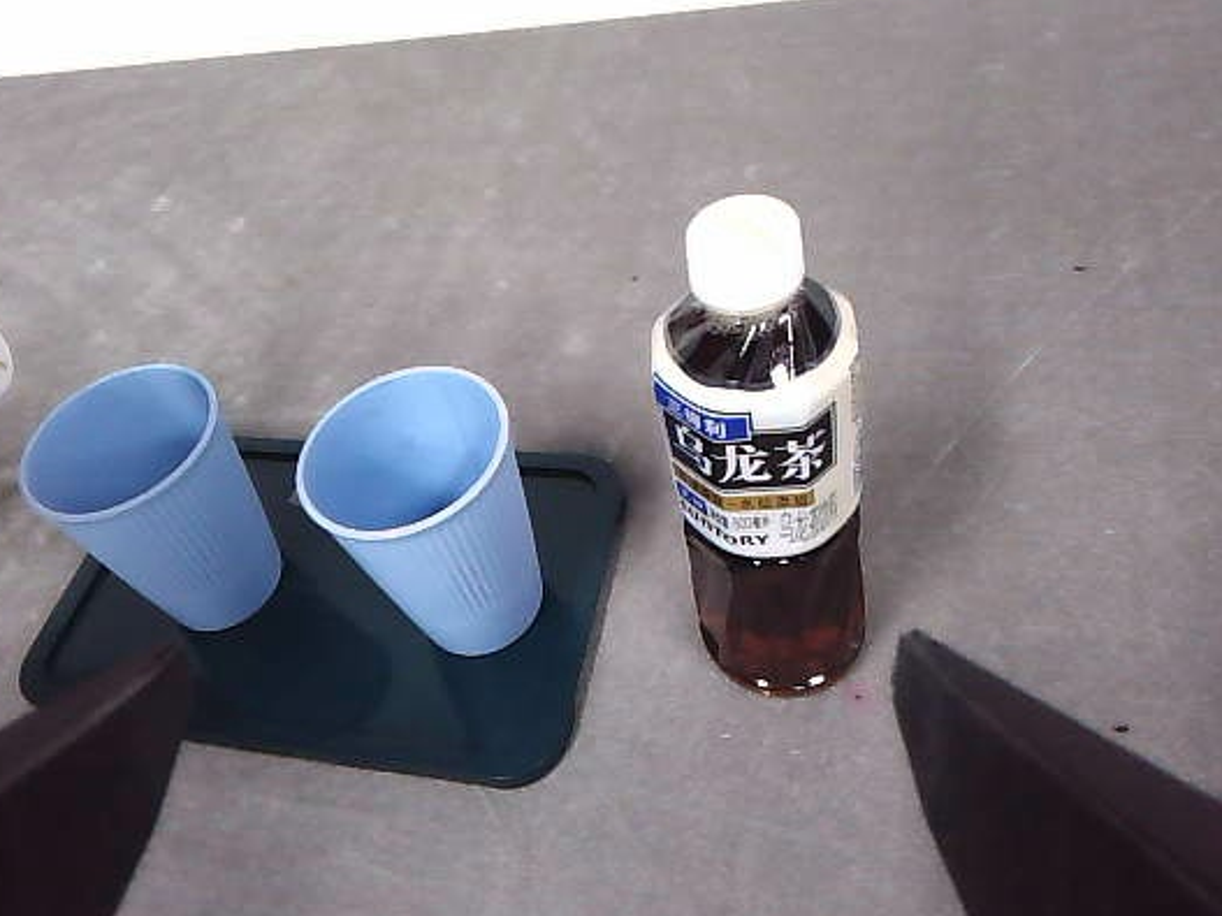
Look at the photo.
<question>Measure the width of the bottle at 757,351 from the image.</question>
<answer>About 5.5 cm, judging by the image.</answer>
